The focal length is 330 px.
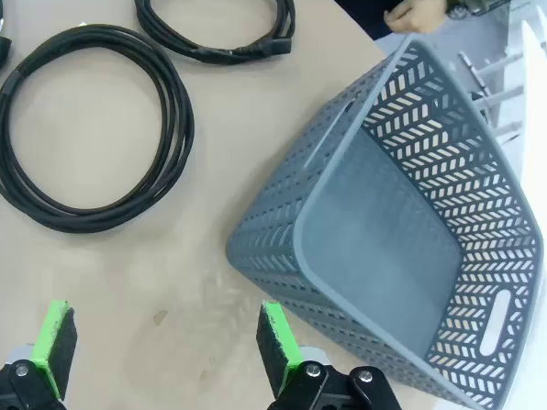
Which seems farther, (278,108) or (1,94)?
(278,108)

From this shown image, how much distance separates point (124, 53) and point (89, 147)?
8.6cm

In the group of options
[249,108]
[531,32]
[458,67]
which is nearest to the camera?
[249,108]

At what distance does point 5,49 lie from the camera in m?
0.182

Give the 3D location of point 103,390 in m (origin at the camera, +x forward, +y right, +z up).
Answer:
(0.199, -0.127, -0.137)

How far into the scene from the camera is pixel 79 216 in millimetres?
209

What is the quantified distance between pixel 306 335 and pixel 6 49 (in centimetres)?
35.5

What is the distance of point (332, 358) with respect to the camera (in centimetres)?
28.9

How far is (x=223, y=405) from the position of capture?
236mm

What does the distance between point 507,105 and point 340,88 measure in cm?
135.7

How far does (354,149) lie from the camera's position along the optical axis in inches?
12.93

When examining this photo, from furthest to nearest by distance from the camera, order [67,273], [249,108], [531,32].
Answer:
[531,32] → [249,108] → [67,273]

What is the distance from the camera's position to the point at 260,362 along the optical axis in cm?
25.6

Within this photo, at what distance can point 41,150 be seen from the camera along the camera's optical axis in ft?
0.682

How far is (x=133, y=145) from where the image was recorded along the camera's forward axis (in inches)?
9.45

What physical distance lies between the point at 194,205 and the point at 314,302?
12.1 cm

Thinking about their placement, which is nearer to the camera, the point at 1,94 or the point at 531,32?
the point at 1,94

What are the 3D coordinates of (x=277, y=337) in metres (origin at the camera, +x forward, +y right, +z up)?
(0.109, 0.001, -0.046)

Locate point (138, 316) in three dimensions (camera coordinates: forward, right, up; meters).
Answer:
(0.222, -0.099, -0.082)

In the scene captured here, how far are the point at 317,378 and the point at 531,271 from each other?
14.21 inches

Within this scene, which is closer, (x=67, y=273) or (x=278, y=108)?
(x=67, y=273)

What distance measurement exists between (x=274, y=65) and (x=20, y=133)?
236mm

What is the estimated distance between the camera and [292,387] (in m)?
0.084
